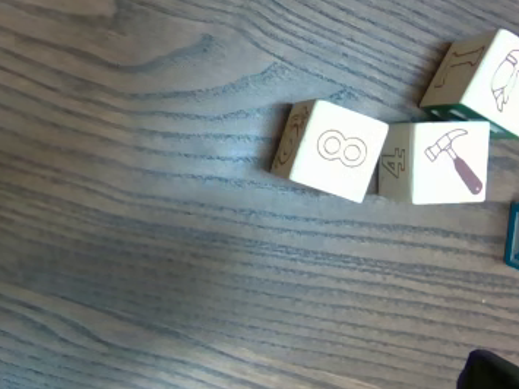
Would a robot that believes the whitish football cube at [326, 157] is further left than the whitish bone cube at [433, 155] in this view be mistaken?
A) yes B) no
B
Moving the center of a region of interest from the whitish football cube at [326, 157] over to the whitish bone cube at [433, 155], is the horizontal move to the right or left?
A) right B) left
A
